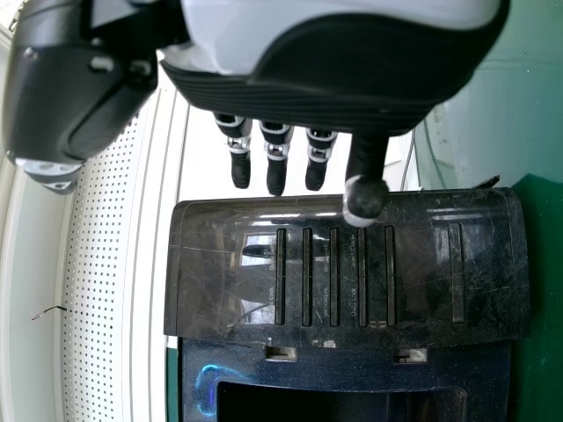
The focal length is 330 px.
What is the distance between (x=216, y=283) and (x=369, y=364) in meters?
0.119

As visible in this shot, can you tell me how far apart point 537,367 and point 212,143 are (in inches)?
30.80

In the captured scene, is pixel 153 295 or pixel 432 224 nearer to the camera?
pixel 432 224

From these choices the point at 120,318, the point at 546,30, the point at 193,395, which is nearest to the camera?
the point at 546,30

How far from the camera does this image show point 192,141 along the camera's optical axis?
806mm

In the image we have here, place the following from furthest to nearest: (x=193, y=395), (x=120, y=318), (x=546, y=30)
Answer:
(x=120, y=318), (x=193, y=395), (x=546, y=30)

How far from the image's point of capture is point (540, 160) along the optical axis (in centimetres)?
18.8

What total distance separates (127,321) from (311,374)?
63.8 centimetres

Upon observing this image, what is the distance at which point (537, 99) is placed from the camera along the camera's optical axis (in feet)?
0.606

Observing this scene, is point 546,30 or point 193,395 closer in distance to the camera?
point 546,30

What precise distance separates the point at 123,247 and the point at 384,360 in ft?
2.367

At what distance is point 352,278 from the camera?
0.204 m

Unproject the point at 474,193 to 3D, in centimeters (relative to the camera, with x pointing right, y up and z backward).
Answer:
(11.5, 0.8, -20.8)

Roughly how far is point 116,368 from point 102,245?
30.7 cm

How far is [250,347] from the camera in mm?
219

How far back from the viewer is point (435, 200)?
210mm

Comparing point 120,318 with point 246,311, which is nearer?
point 246,311

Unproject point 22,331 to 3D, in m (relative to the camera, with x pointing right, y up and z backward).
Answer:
(-0.661, -0.292, -0.555)

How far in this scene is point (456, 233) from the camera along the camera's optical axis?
201mm

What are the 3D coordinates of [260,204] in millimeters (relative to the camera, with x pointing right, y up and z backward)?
(-31, 1, -228)

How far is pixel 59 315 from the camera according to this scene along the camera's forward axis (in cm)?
69.6

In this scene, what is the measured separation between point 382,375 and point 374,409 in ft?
1.039

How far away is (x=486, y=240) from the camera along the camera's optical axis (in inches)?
7.71
